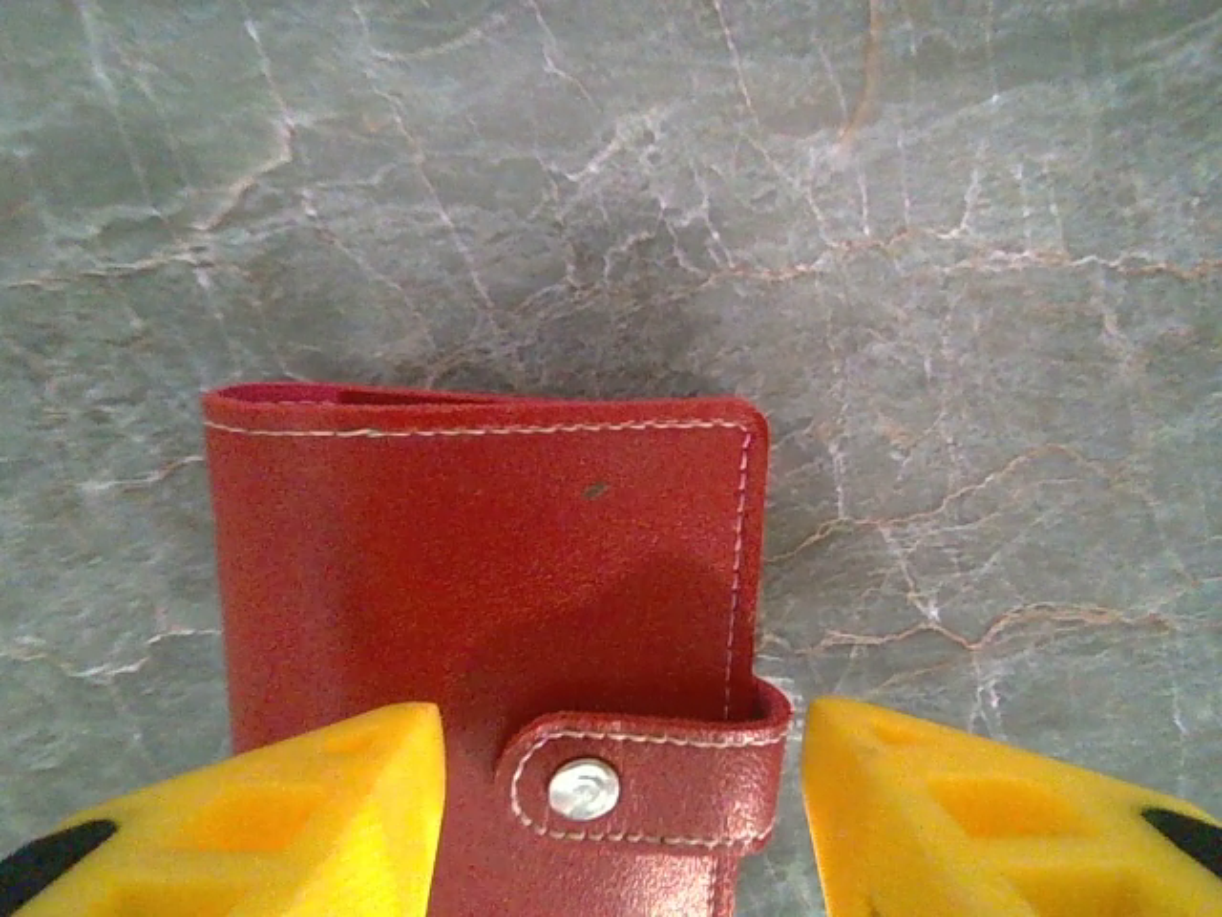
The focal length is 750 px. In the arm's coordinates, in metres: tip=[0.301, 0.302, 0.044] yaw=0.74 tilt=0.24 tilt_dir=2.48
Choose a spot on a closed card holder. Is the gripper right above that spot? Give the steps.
Closed card holder: at (478, 554)
Spot straight below the gripper: (621, 733)
Gap right in the picture ~ -0.017 m
Gap up in the picture ~ 0.023 m
Picture right, in the arm's axes = (cos(yaw), sin(yaw)) = (cos(0.74), sin(0.74)) = (0.738, 0.674)
Picture up, in the arm's axes = (-sin(yaw), cos(yaw)) = (-0.674, 0.738)
Move = gap right * picture right + gap up * picture up = -0.017 * (0.738, 0.674) + 0.023 * (-0.674, 0.738) = (-0.028, 0.006) m
New position = tip + move = (0.301, 0.302) + (-0.028, 0.006) = (0.273, 0.308) m
Distance to move = sqrt((-0.028)**2 + 0.006**2) = 0.029 m
Lined up (within 0.02 m)? 0.029 >= 0.02, so no
